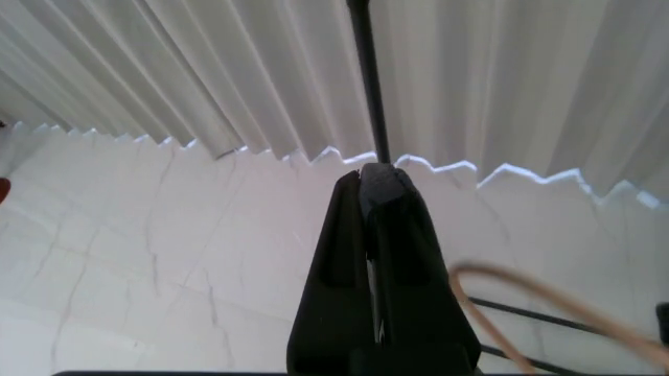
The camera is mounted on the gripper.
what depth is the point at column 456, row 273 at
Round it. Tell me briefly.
Around 4 ft.
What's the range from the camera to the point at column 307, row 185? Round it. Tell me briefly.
5 ft or so.
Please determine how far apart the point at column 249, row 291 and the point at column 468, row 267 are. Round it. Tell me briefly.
~3 ft
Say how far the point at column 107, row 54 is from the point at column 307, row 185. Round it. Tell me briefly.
Just about 3 ft.
